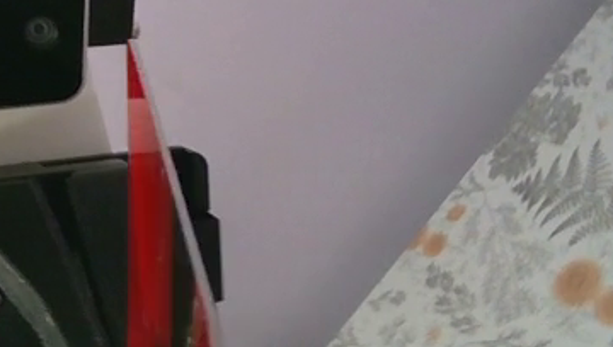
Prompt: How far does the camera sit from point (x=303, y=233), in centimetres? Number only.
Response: 84.1

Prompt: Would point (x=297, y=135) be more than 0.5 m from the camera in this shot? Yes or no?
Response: yes

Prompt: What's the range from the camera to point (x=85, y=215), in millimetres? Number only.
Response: 164

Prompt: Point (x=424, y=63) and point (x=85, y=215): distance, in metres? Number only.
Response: 0.691

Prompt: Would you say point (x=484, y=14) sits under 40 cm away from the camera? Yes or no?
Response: no

